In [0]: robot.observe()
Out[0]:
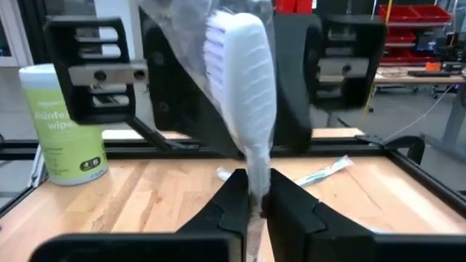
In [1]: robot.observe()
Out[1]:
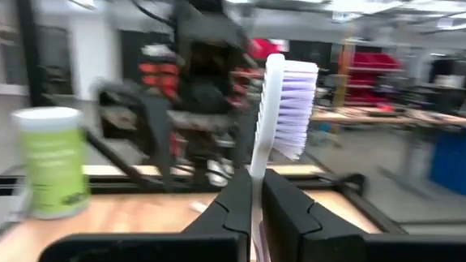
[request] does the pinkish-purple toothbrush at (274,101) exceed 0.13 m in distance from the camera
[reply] No.
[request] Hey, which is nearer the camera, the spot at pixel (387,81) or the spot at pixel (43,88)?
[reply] spot at pixel (43,88)
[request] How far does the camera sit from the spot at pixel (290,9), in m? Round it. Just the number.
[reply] 4.89
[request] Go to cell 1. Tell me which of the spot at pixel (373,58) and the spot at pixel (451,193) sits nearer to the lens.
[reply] spot at pixel (451,193)
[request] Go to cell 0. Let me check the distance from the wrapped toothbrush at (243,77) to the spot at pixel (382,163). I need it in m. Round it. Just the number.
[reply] 0.59
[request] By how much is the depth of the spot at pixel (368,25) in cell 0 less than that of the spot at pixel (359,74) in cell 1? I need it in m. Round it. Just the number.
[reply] 4.15
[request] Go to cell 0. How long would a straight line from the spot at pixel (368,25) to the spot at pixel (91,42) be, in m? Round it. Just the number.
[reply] 0.16
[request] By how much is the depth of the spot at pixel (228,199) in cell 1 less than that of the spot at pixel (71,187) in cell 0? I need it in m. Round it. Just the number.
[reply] 0.40
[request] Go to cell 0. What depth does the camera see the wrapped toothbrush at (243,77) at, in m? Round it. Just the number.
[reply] 0.07
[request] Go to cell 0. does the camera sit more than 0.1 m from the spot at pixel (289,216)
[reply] No.
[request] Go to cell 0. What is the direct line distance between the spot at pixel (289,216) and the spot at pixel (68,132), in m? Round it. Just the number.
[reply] 0.48
